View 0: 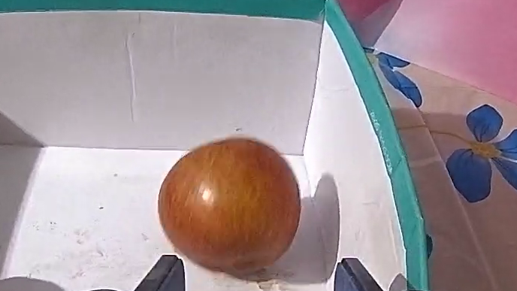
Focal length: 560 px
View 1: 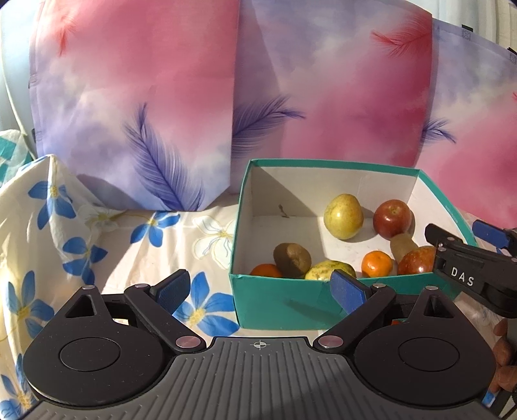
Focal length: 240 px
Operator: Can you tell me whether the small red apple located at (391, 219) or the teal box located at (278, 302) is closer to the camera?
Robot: Closer: the teal box
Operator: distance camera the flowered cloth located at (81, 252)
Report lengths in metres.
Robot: Looks like 0.293 metres.
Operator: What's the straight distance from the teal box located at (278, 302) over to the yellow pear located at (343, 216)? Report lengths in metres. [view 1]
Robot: Looks like 0.192 metres.
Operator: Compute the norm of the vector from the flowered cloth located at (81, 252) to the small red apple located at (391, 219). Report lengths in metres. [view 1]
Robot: 0.488 metres or so.
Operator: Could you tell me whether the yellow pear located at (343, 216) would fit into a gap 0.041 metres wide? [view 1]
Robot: nope
